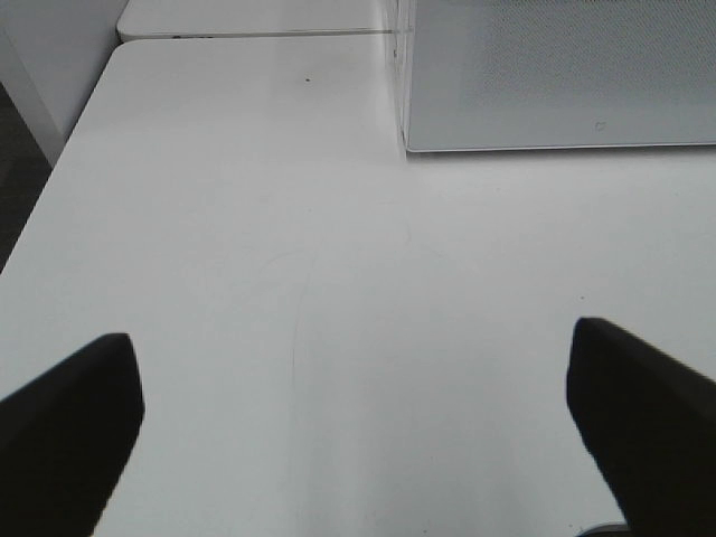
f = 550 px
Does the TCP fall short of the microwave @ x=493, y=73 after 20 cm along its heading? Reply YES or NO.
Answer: YES
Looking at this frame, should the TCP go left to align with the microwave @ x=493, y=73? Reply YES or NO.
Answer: NO
